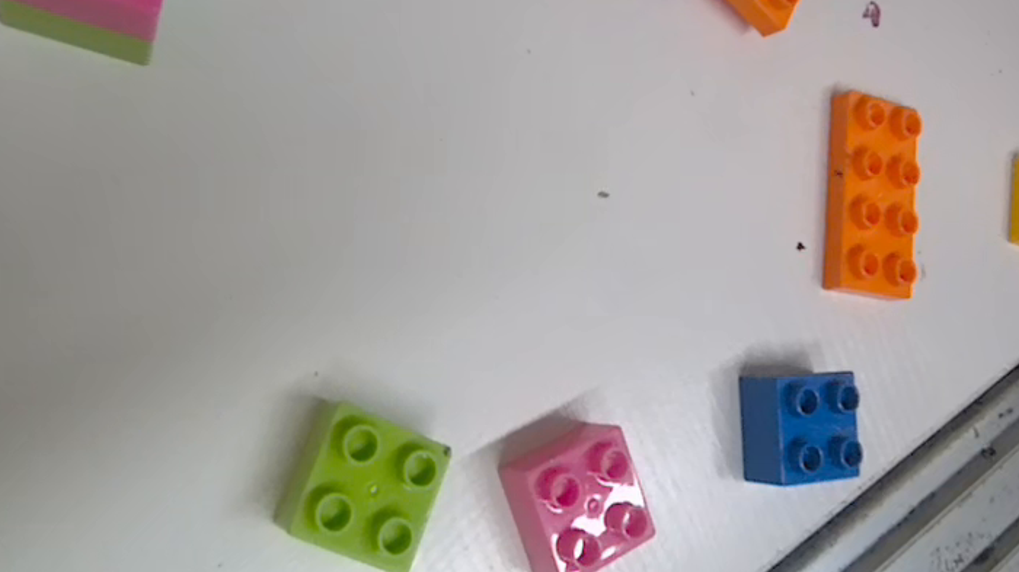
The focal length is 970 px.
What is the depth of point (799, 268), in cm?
32.2
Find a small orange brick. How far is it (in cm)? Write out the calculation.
Pixel: (872, 131)
Edge pixels: (871, 294), (873, 98)
Size in the image = √((873 − 871)² + (294 − 98)²) = 196 px
Physical size ≈ 6.3 cm
Distance = focal length × physical size / size in the image = 970 × 6.3 / 196 = 31.2 cm
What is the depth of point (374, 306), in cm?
25.6
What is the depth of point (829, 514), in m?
0.32
